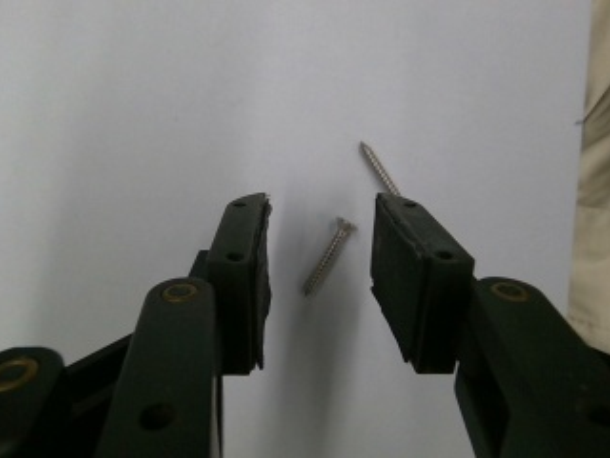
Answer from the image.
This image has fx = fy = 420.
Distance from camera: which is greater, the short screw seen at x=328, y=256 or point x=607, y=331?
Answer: point x=607, y=331
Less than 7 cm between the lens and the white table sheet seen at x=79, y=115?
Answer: no
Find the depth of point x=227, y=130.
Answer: 12.3 cm
